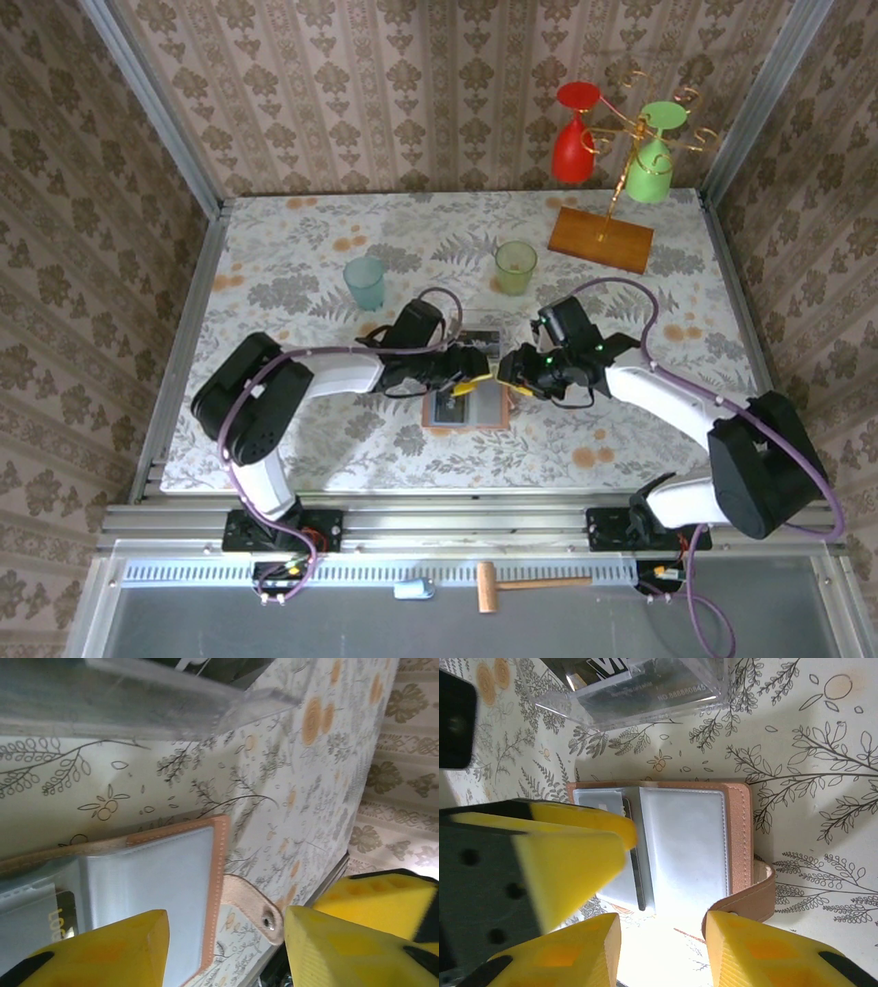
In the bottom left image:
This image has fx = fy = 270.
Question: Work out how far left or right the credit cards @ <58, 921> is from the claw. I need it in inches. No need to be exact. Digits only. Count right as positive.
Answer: -2

